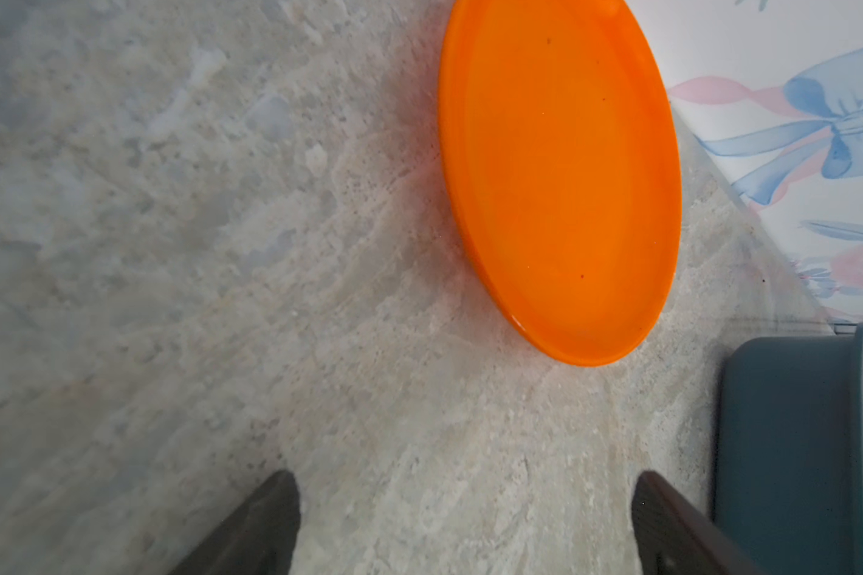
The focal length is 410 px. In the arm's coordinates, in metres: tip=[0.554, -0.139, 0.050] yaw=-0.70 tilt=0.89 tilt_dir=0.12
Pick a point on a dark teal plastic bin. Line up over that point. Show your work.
Dark teal plastic bin: pixel (817, 472)
Going straight down, the gripper lands at: (403, 454)
Error right in the picture ≈ 0.205 m
Error up in the picture ≈ -0.035 m
Picture right, in the arm's axes = (cos(yaw), sin(yaw)) = (cos(-0.70), sin(-0.70)) = (0.765, -0.644)
Picture up, in the arm's axes = (-sin(yaw), cos(yaw)) = (0.644, 0.765)
Move = error right × picture right + error up × picture up = 0.205 × (0.765, -0.644) + (-0.035) × (0.644, 0.765) = (0.134, -0.159) m
Goal = tip + move = (0.554, -0.139) + (0.134, -0.159) = (0.688, -0.298) m
Length of the move = √(0.134² + (-0.159)²) = 0.208 m
Lined up already (within 0.02 m)? 0.208 ≥ 0.02, so no
